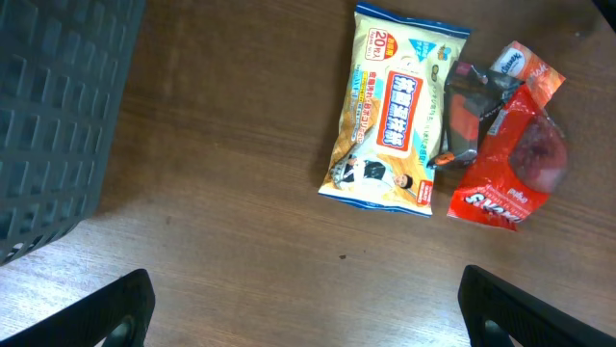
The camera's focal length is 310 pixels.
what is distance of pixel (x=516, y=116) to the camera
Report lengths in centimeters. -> 34.4 cm.
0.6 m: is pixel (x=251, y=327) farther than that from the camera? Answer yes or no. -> No.
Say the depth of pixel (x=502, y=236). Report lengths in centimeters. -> 38.9 cm.
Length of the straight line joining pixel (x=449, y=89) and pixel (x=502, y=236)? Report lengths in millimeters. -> 196 mm.
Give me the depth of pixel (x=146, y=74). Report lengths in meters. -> 0.375 m.
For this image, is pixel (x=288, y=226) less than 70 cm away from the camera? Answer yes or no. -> Yes.
